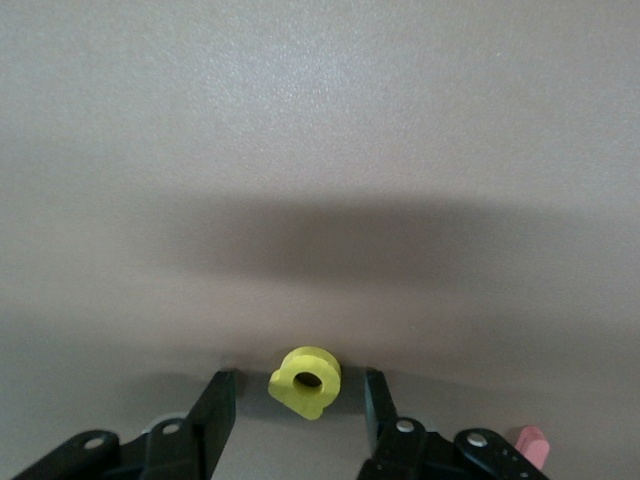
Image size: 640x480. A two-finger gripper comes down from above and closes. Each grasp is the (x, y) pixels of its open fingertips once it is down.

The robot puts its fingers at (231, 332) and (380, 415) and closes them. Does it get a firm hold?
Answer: Yes

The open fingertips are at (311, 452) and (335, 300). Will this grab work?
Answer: Yes

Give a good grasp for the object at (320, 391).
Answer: [[258, 345], [354, 407]]

